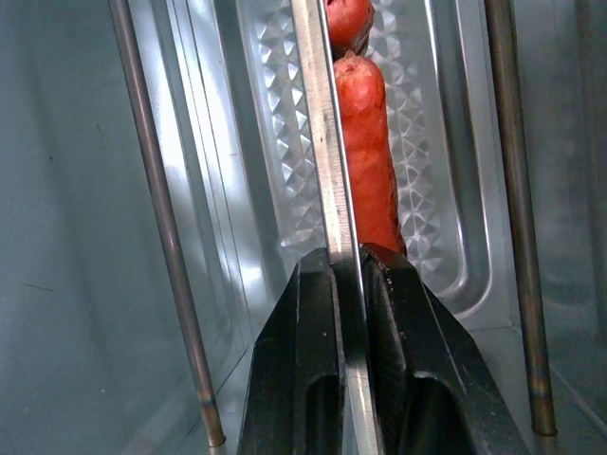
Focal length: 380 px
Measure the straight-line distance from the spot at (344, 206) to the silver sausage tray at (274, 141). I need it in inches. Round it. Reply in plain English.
In the real scene, the spot at (344, 206) and the silver sausage tray at (274, 141) are separated by 6 inches, point to point.
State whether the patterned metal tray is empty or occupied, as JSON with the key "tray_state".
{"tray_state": "occupied"}
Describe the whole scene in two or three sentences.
Reddish, sausage-like items lie on a shiny metal tray with a raised diamond-like pattern, inside what looks like a metal-walled oven. A dark rod runs along each side, and a flat metal strip crosses the middle of the view. Black gripper fingers reach in from the bottom edge.
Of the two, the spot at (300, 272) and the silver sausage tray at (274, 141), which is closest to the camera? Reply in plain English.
From the camera's viewpoint, the closer of the spot at (300, 272) and the silver sausage tray at (274, 141) is the spot at (300, 272).
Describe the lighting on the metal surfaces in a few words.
Cool light with bright reflections
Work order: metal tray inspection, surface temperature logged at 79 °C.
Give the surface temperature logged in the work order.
79 °C
